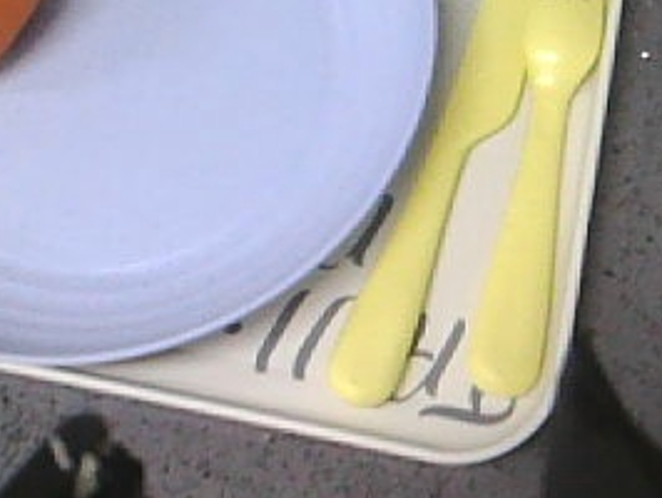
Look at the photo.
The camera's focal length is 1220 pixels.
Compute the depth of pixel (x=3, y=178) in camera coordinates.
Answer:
41.4 centimeters.
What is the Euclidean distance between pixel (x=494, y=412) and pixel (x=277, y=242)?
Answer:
8.5 centimeters.
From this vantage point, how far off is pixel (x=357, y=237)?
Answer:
39.1 centimeters.
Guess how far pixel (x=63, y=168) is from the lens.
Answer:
41.3 centimeters.
